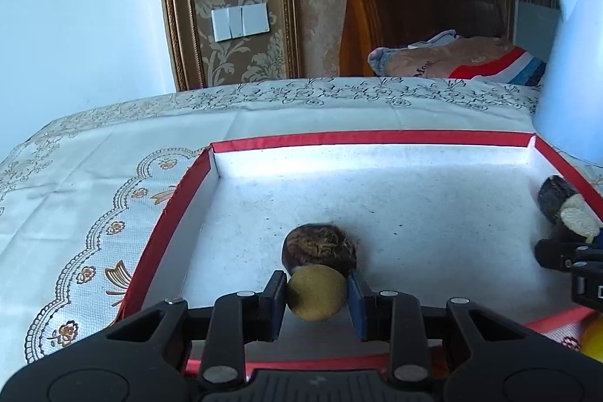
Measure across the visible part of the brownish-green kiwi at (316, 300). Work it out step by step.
Actual size ~ 2.6 cm
Edge pixels: (316, 264), (316, 322)
Size in pixels = 322 - 264 = 58 px
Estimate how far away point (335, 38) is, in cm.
109.7
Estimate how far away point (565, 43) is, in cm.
27.1
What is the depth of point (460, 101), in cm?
43.5
